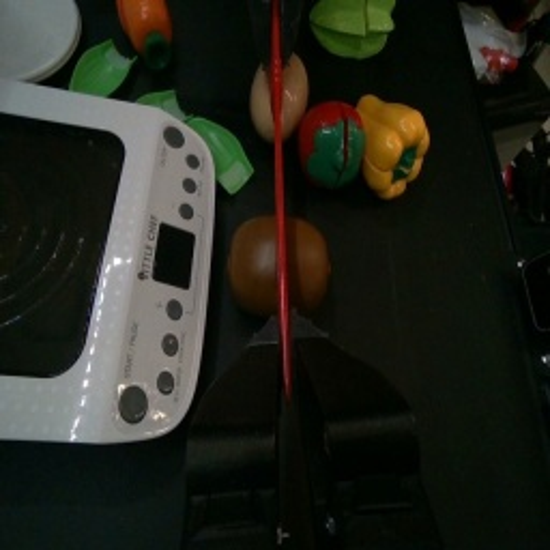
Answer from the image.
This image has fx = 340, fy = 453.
Say which is nearer to the lens: the spot at (18, 89) or the spot at (218, 499). the spot at (218, 499)
Measure the straight-line distance from the spot at (245, 471) to the spot at (87, 228). No need to be exact. roughly 15 centimeters
depth from camera for the spot at (304, 145)
No need to be exact. roughly 23 centimeters
how far the spot at (304, 145) from the spot at (209, 265)
No need to be exact. roughly 9 centimeters
